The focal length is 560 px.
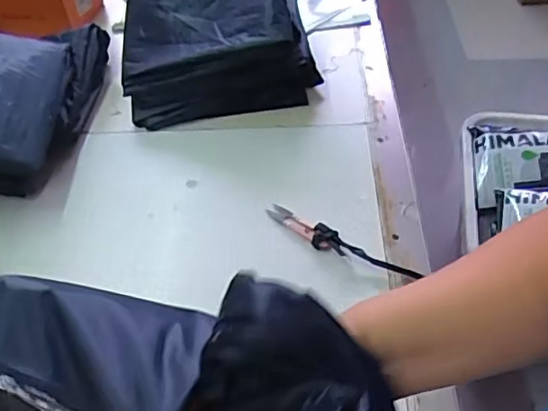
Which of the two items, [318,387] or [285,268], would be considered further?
[285,268]

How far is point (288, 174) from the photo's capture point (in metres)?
0.760

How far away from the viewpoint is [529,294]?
1.034ft

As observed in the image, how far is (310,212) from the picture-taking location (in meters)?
0.704

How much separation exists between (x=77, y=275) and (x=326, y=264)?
298 millimetres

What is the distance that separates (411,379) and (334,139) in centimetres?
54.2

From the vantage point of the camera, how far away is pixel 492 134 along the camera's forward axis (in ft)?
5.026

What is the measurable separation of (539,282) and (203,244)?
0.446 m

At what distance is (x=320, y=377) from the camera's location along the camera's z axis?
0.247m

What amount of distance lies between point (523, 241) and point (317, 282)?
325mm

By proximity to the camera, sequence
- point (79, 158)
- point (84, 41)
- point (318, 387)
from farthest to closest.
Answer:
point (84, 41), point (79, 158), point (318, 387)

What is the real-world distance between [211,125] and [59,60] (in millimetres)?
233

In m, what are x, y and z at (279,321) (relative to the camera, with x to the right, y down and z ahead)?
(0.003, 0.053, 0.253)

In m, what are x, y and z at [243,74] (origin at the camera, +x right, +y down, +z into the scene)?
(-0.044, -0.191, 0.830)

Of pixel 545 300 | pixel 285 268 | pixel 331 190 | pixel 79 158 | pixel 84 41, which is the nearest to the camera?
pixel 545 300

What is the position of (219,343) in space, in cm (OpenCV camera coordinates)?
(-2.5, 6.2, 25.4)

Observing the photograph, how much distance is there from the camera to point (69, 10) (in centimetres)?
98.8

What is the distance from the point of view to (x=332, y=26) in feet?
3.512

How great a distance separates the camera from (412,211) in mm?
704

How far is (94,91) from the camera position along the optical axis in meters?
0.901

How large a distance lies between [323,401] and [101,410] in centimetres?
12.0

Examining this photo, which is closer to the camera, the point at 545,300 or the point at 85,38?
the point at 545,300

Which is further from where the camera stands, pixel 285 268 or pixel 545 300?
pixel 285 268
